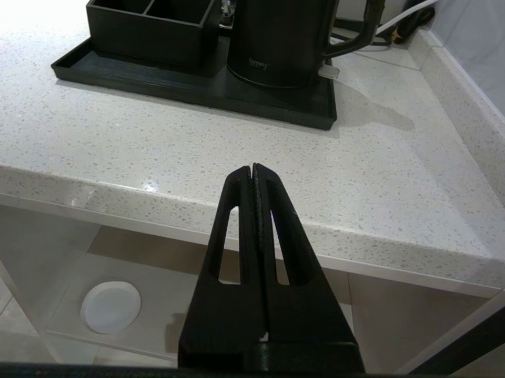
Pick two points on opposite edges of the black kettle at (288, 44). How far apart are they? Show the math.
Physical span ≈ 17.9 cm
Endpoints: (230, 44), (369, 44)
Span in pixels = 369 − 230 = 139 px
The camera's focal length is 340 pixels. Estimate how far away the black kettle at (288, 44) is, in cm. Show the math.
Distance from the camera = focal length × physical span / span in pixels = 340 × 17.9 / 139 = 43.8 cm
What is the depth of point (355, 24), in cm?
68.7
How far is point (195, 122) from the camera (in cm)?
38.1
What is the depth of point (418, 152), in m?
0.39
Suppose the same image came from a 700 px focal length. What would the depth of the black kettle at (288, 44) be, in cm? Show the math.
Distance from the camera = focal length × physical span / span in pixels = 700 × 17.9 / 139 = 90.1 cm
